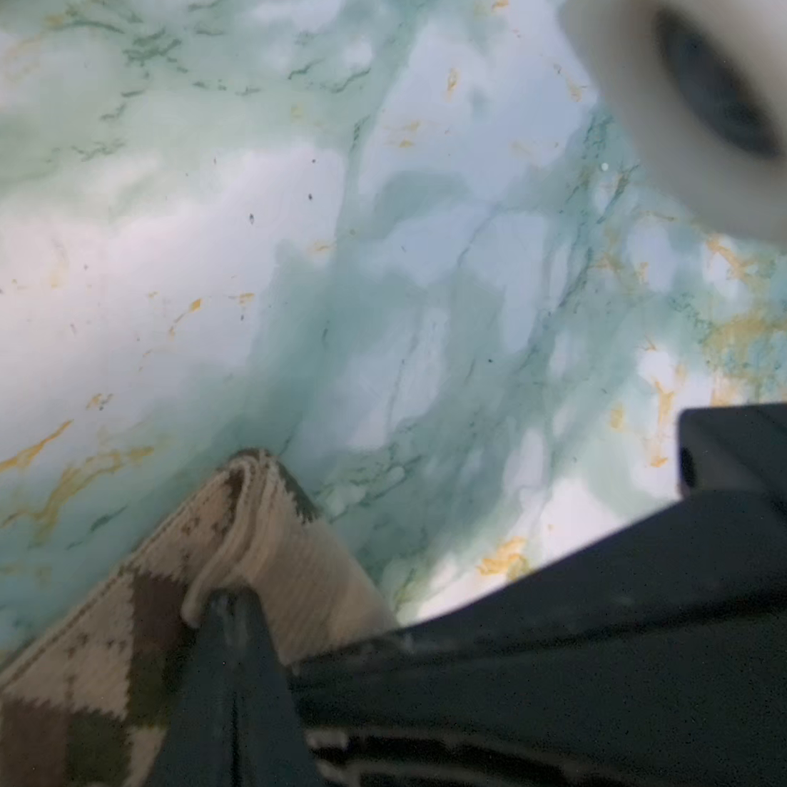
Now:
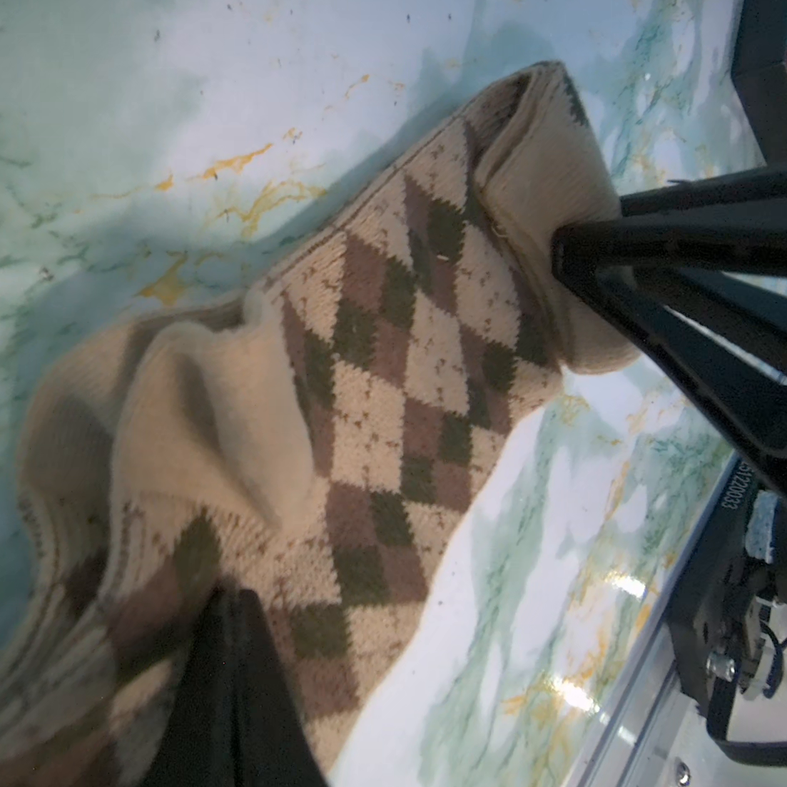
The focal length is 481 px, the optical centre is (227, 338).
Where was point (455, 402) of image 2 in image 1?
hidden
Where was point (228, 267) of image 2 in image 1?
[22, 576]
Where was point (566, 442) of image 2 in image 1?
hidden
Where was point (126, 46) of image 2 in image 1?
out of view
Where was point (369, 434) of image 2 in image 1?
hidden
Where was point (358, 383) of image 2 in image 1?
hidden
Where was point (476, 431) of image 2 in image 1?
hidden
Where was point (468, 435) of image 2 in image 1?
hidden
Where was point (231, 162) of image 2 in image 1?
[16, 459]
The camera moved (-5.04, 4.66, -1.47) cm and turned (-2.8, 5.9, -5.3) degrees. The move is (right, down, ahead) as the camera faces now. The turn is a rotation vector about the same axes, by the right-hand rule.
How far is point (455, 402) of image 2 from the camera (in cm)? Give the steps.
Same point in image 1: hidden, so can't triangulate
Estimated depth ~ 12.7 cm
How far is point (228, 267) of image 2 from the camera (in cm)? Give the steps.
Same point in image 1: (22, 576)
Lens distortion: small, but non-square pixels can throw off triangulation
Estimated depth ~ 10.0 cm
